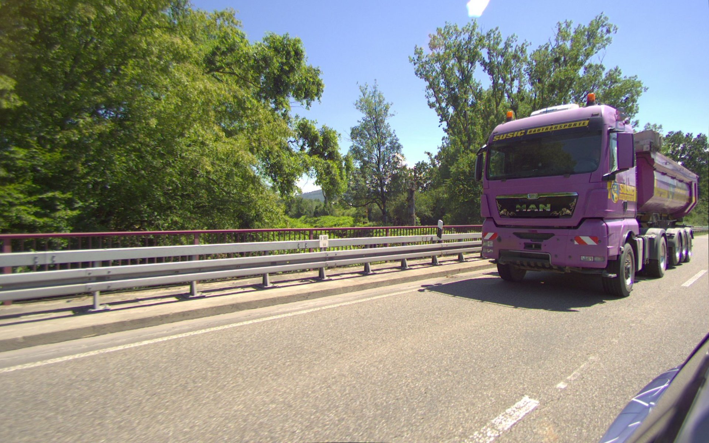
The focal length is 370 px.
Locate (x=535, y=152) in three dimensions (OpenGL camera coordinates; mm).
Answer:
(4395, 1481, -8681)

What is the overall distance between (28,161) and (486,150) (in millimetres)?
9960

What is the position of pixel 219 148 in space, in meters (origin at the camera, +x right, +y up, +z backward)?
(-3.47, 1.77, -9.78)

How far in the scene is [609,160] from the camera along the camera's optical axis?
21.3 feet

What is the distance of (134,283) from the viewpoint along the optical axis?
523 centimetres

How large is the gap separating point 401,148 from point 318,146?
1783 inches

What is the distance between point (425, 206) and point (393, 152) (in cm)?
1780

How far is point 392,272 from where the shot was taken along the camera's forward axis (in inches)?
343

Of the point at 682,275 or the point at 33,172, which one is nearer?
the point at 33,172

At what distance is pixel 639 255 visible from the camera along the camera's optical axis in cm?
745

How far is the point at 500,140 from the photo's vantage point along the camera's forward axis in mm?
8149

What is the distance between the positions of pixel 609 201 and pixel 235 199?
32.5ft

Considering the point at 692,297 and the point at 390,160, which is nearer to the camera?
the point at 692,297

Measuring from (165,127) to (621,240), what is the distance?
11.0 meters

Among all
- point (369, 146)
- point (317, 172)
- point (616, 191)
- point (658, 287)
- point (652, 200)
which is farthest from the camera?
point (369, 146)

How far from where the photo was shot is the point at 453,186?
52979 mm

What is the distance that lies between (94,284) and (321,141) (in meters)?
12.9

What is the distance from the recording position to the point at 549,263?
7261mm

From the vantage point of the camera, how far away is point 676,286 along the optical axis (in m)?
8.02

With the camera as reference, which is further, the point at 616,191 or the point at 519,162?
the point at 519,162

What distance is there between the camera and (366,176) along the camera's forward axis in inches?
2274

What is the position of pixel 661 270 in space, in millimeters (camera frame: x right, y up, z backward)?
(8030, -1308, -9449)

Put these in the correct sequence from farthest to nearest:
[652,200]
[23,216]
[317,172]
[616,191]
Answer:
[317,172] > [652,200] > [23,216] > [616,191]
